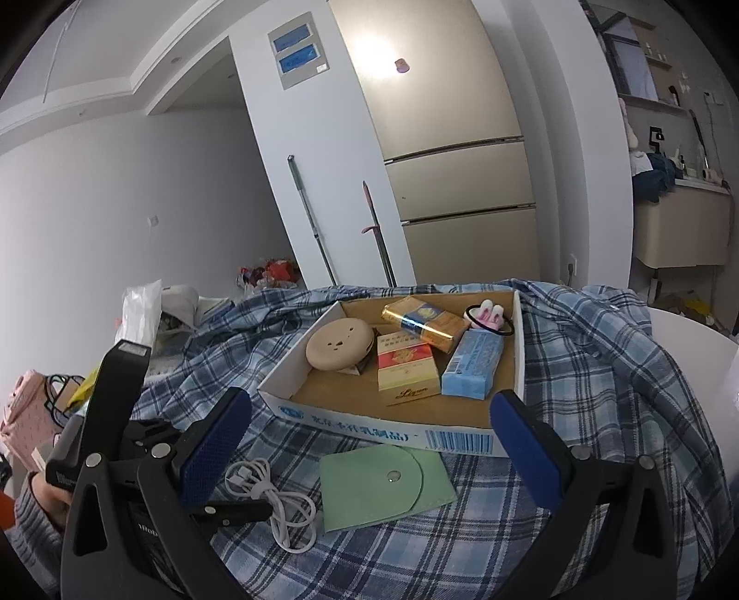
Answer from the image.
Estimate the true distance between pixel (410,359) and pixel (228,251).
around 309.9 centimeters

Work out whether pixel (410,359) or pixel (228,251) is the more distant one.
pixel (228,251)

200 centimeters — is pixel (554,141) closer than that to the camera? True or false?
true

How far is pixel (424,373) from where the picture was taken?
around 25.4 centimeters

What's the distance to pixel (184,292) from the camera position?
around 55.2 centimeters

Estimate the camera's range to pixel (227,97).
around 235.4 centimeters

